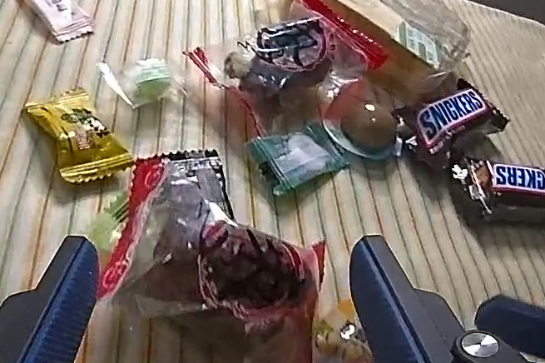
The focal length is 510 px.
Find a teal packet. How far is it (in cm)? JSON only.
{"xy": [298, 157], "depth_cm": 21.1}
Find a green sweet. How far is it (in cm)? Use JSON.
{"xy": [147, 79], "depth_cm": 21.3}
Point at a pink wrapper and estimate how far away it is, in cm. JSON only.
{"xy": [52, 5], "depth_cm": 23.5}
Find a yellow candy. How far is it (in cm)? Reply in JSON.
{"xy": [76, 142], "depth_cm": 17.8}
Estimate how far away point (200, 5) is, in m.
0.278
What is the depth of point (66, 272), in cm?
10.1
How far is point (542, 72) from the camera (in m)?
0.361
